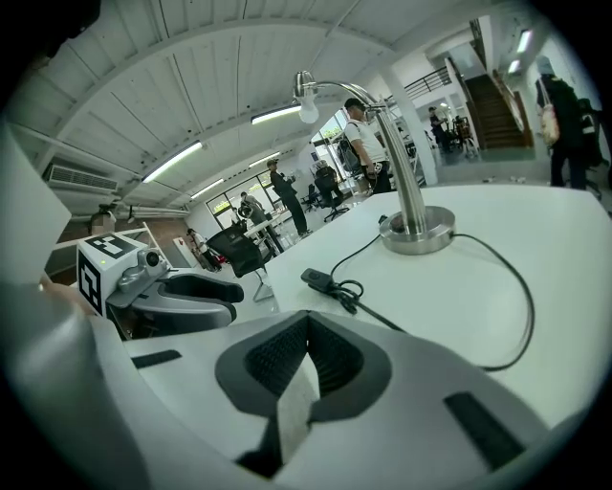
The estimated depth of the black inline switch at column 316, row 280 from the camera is 0.2 m.
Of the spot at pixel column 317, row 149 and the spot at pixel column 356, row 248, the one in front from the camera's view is the spot at pixel column 356, row 248.
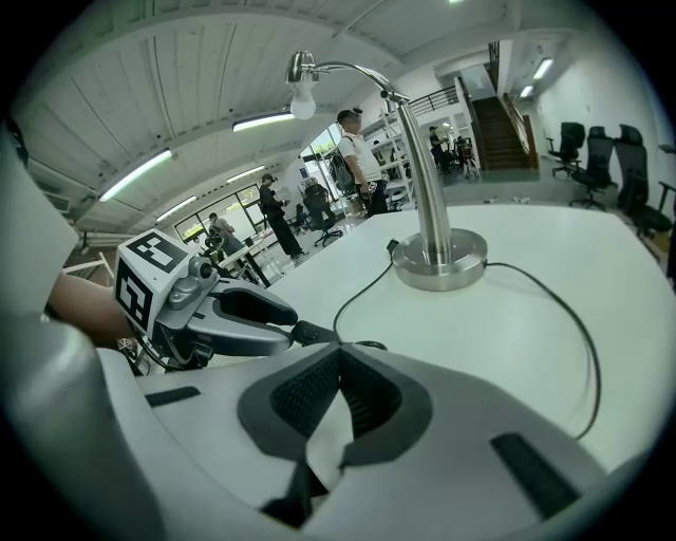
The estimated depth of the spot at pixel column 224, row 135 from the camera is 2.0 m.
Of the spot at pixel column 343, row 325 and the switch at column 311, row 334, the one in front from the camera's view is the switch at column 311, row 334.
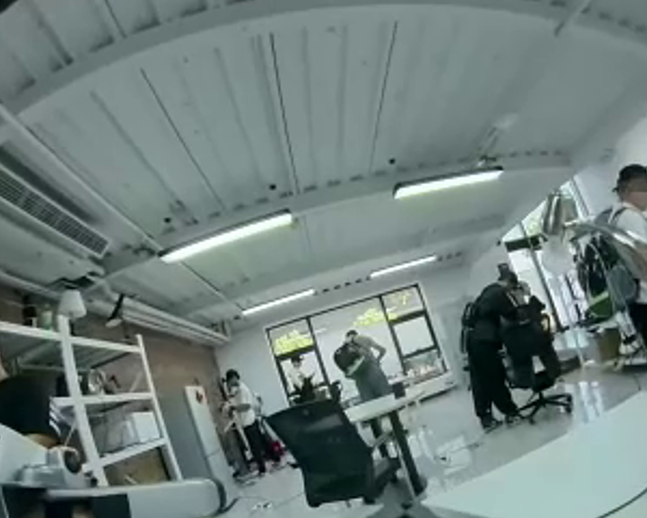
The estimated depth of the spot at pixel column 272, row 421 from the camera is 1.7 m.
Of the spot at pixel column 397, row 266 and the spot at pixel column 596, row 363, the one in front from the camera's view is the spot at pixel column 596, row 363.
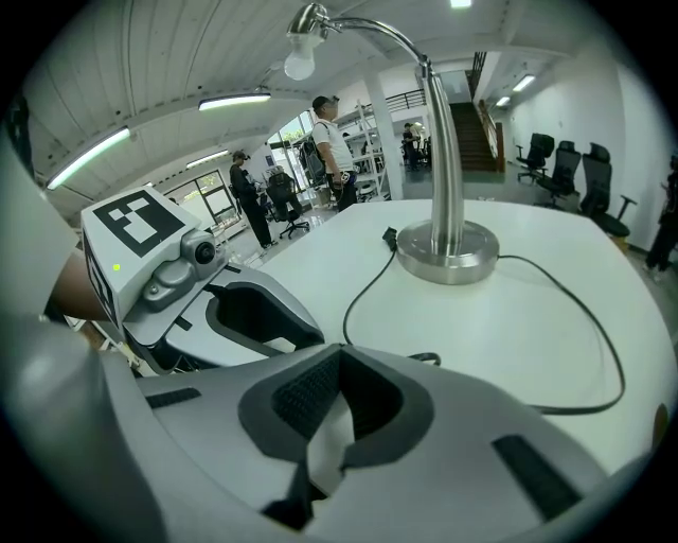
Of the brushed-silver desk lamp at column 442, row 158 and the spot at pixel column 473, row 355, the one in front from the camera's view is the spot at pixel column 473, row 355.
